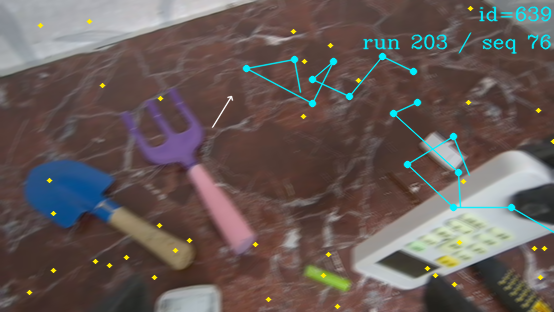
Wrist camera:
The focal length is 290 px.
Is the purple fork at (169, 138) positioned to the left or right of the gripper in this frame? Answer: Left
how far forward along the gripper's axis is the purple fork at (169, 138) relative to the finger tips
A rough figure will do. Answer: 25 cm
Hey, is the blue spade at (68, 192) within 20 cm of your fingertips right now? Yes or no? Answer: No
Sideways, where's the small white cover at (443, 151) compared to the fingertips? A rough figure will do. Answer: 21 cm to the right
